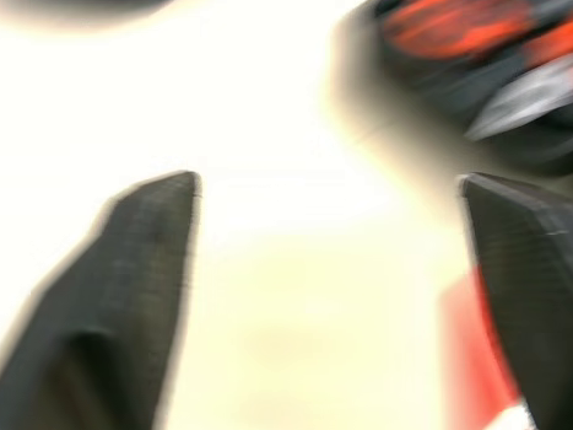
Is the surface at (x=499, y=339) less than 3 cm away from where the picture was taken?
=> No
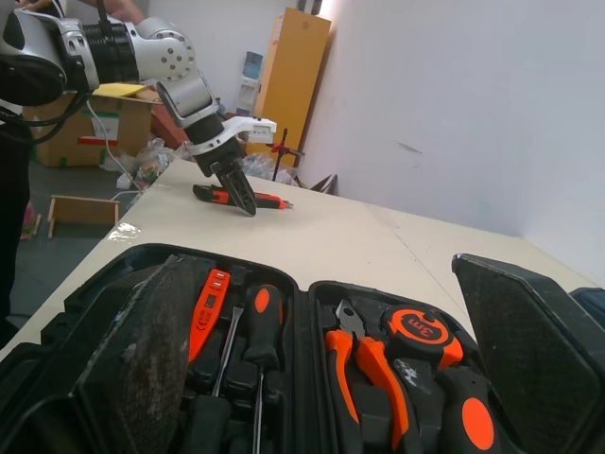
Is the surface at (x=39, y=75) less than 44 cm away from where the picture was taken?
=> Yes
